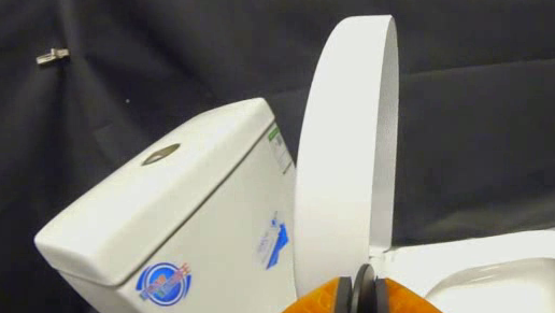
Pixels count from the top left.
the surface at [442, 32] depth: 699 millimetres
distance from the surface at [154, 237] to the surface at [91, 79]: 894 millimetres
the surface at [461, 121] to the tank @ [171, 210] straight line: 765 millimetres
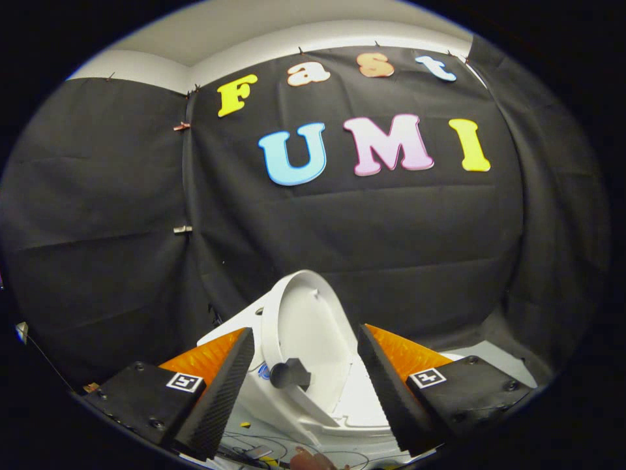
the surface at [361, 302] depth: 926 millimetres
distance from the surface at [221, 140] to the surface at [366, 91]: 845 millimetres
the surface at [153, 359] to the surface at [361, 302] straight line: 1127 millimetres
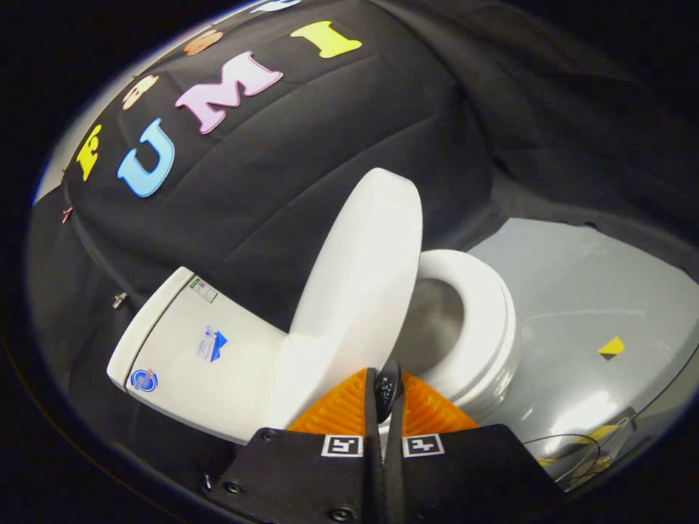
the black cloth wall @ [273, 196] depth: 776 millimetres
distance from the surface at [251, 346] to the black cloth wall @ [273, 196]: 555 millimetres
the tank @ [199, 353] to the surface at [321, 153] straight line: 721 millimetres
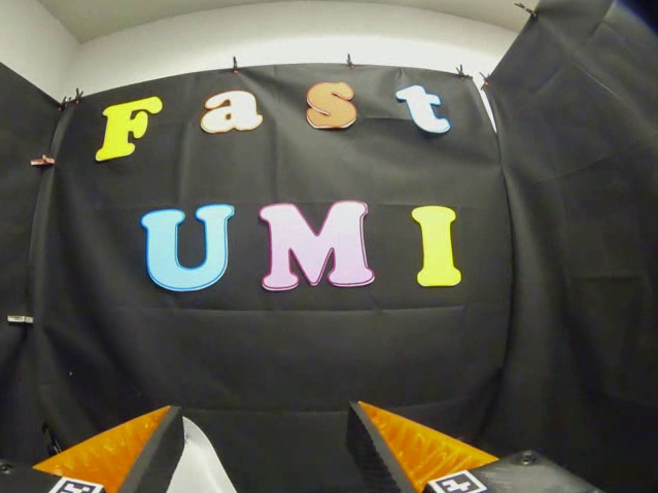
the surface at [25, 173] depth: 934 millimetres
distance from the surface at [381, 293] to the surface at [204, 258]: 590 millimetres
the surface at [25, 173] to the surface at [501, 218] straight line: 1967 millimetres
